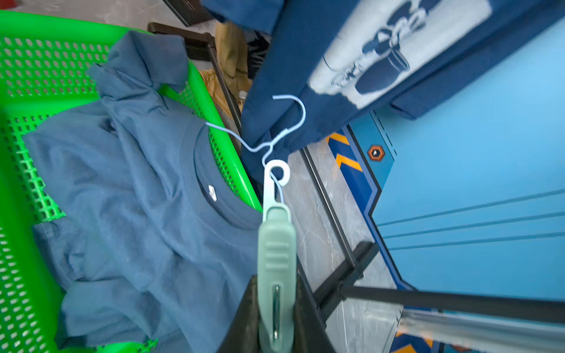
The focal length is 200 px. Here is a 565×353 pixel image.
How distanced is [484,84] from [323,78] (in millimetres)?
347

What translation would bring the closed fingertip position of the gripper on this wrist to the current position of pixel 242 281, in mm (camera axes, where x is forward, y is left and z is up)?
(118, 37, -60)

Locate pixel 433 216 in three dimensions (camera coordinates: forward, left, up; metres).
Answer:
(0.495, -0.394, -0.104)

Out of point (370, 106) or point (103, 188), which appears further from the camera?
point (370, 106)

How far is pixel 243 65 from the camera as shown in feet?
1.26

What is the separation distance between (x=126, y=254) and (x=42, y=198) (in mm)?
125

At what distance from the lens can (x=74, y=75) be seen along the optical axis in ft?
0.84

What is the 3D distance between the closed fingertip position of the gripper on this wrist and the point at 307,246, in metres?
0.37

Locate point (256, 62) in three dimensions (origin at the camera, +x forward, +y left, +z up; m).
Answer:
(0.398, 0.040, 0.206)

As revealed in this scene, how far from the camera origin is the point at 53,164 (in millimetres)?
208

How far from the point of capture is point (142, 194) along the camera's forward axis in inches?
9.26

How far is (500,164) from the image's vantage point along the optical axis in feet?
1.28

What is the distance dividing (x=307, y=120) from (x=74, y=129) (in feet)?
1.10

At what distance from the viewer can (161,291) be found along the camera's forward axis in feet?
0.65

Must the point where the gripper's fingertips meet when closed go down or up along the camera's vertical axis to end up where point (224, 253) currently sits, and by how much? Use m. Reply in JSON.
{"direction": "down", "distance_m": 0.035}

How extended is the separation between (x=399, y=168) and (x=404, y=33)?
13.88 inches

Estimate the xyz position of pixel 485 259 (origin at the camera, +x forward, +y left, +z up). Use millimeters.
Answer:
(446, -472, -184)

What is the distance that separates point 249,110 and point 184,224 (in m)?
0.18

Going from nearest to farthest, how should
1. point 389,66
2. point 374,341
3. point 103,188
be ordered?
1. point 103,188
2. point 389,66
3. point 374,341

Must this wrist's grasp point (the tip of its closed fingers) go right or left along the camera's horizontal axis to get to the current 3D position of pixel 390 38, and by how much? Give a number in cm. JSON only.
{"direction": "right", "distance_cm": 14.4}

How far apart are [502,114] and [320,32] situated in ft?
1.38

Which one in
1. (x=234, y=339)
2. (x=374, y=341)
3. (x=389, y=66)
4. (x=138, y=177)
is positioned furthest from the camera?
(x=374, y=341)

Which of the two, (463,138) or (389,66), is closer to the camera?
(389,66)

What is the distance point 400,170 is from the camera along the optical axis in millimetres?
520

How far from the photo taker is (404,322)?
57.9 centimetres

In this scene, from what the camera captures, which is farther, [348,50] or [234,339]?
[348,50]

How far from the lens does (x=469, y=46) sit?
299 millimetres
